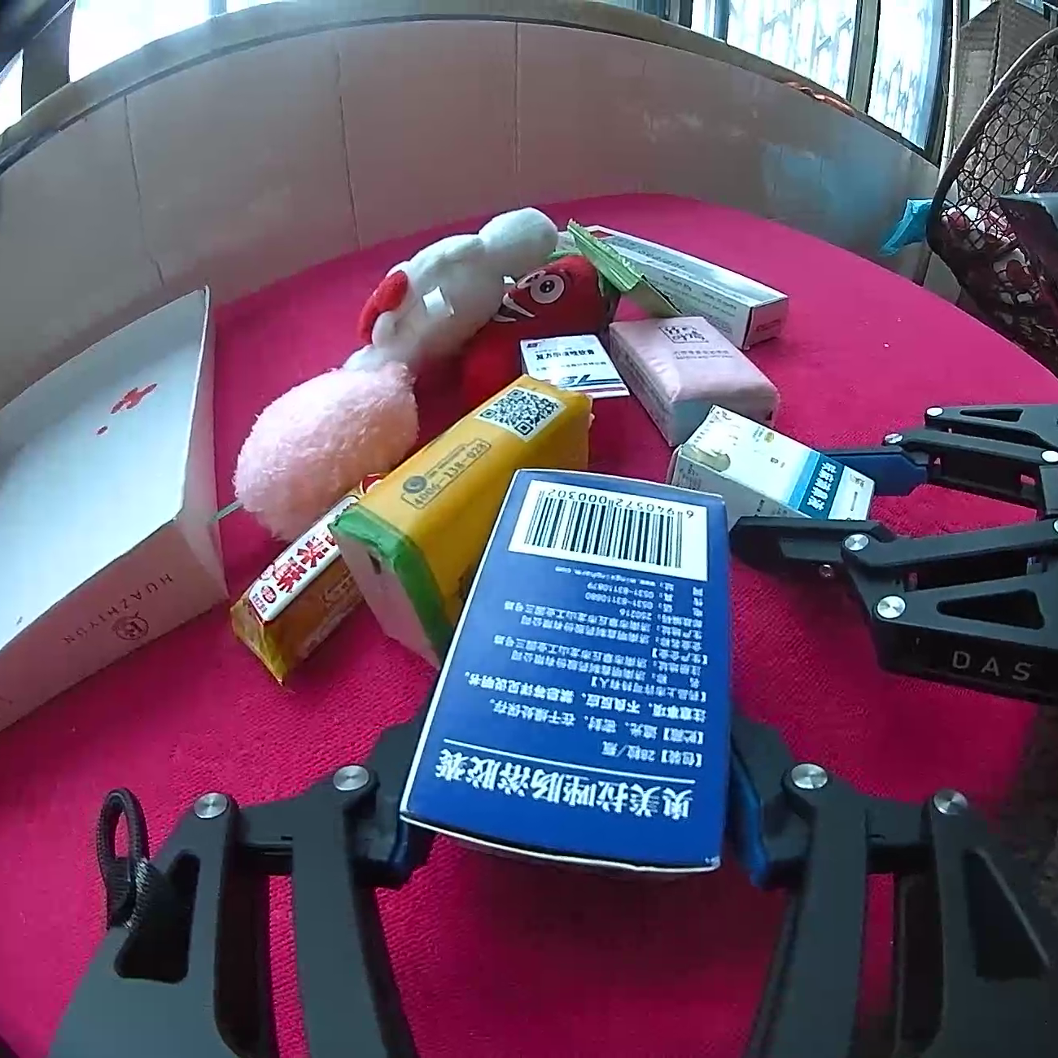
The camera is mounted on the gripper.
**Question:** Ignore everything else; how wide is the blue box? Answer in centimetres. Number only.
**Answer:** 5.1

**Question:** For this photo, is the yellow pack or the blue box closer to the camera?
**Answer:** blue box

